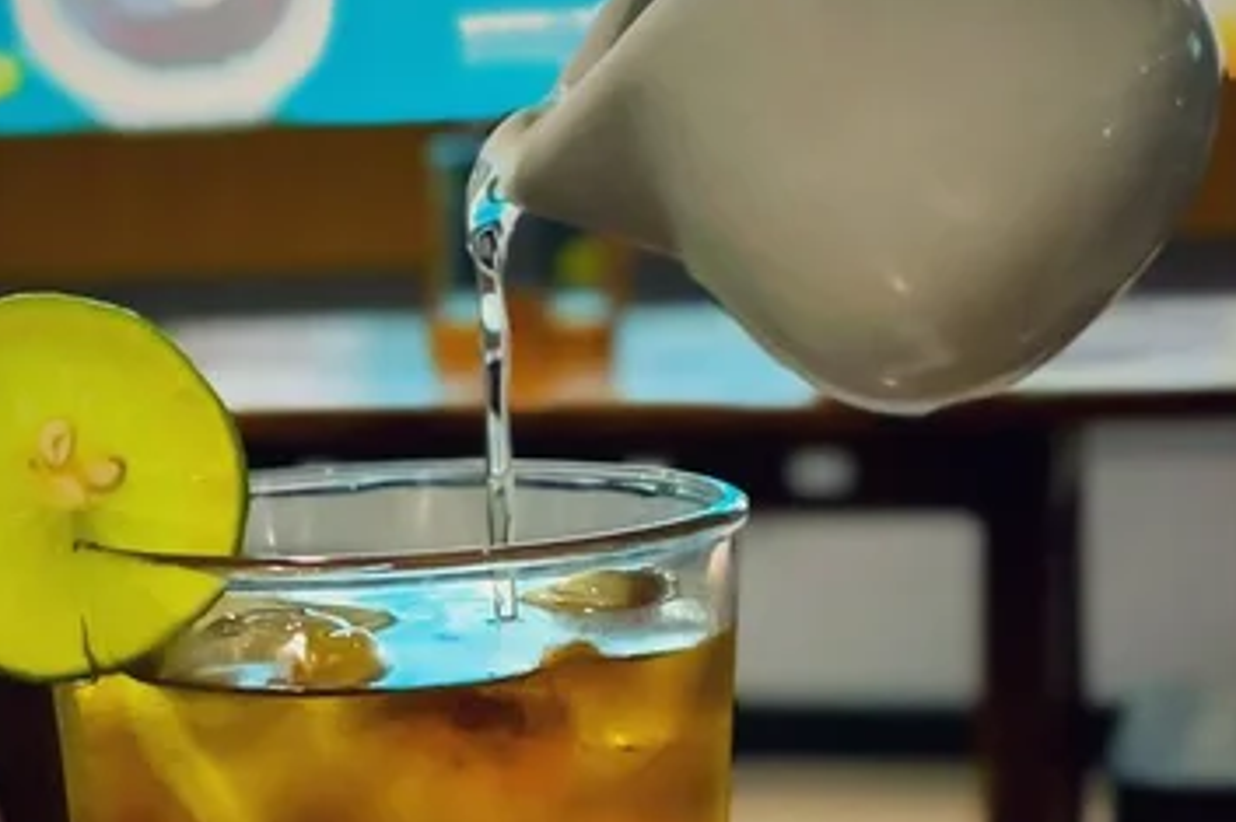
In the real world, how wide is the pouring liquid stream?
around 0.3 cm
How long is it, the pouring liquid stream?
around 6.2 cm
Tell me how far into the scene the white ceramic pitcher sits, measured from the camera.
around 46.3 cm
